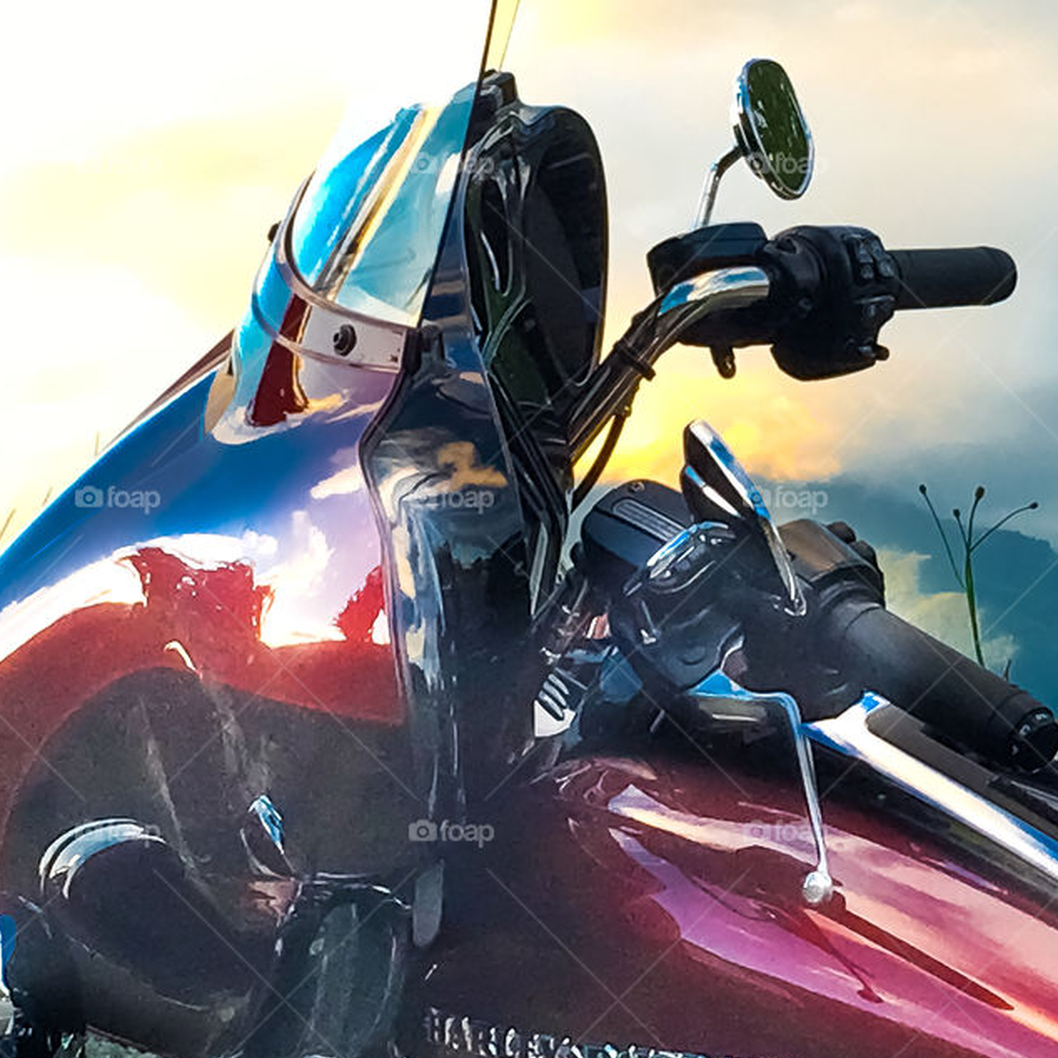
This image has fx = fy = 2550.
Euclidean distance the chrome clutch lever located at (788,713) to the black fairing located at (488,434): 0.2 m.
